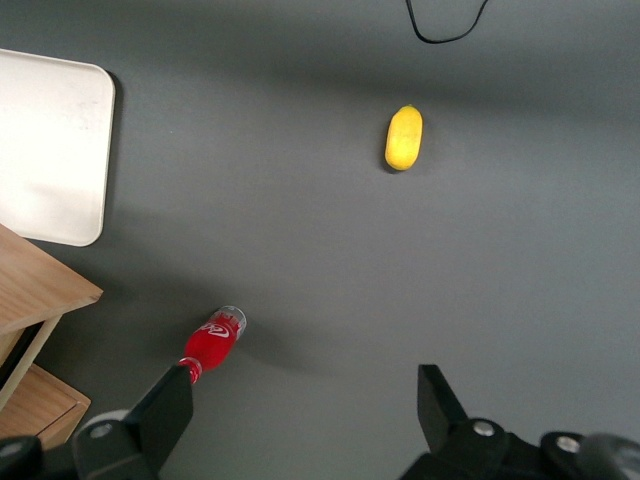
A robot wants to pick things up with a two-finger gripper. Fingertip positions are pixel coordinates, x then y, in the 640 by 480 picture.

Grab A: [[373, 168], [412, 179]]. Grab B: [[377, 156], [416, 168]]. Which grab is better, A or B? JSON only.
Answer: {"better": "B", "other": "slips"}

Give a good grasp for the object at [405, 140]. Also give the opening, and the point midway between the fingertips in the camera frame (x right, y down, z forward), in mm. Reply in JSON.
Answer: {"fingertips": [[379, 135], [423, 143]], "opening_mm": 64, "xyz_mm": [110, -145, 551]}

